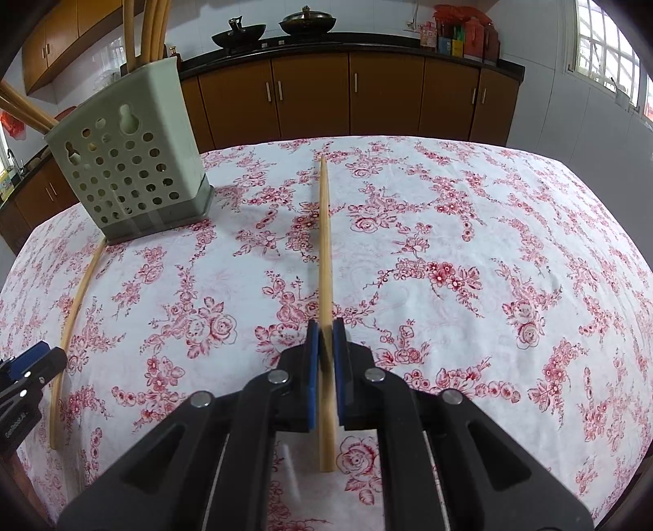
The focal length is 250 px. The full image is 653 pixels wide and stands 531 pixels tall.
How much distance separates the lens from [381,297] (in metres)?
0.141

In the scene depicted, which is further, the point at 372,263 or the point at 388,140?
the point at 388,140

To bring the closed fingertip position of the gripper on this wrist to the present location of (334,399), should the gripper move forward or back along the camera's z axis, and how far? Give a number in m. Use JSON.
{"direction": "back", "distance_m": 0.025}

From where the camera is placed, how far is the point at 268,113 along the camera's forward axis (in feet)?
3.551

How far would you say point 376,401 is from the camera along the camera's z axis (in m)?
0.071

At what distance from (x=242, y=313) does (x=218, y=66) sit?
1.288 meters

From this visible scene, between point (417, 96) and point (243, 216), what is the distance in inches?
53.34

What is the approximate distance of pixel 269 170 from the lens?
24.3 cm

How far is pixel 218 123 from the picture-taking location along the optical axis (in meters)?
1.066

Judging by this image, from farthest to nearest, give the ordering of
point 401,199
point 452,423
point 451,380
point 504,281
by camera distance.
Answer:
point 401,199, point 504,281, point 451,380, point 452,423

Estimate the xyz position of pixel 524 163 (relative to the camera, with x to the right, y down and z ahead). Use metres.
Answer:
(0.316, -0.164, 0.279)

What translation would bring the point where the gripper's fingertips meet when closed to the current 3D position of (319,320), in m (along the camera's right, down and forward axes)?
(-0.004, -0.008, 0.002)

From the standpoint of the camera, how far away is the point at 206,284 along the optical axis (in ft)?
0.500

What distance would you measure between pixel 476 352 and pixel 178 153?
23.6cm

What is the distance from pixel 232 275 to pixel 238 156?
19.0 centimetres

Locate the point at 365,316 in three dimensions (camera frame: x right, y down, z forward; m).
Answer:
(0.022, 0.027, 0.134)

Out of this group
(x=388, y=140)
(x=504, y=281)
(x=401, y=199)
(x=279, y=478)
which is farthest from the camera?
(x=388, y=140)

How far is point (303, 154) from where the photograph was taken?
265 millimetres

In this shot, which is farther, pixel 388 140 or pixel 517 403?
pixel 388 140

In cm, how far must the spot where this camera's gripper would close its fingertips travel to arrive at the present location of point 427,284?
6.9

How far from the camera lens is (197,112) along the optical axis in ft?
3.245

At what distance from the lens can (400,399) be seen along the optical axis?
0.066m

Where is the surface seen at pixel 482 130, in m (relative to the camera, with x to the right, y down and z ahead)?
(1.005, -0.872, 1.202)

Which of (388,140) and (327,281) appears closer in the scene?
(327,281)

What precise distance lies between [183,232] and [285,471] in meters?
0.191

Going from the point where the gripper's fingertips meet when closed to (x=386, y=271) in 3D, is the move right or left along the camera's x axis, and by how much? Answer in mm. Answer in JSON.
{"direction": "right", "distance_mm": 37}

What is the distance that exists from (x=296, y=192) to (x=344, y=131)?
3.964 ft
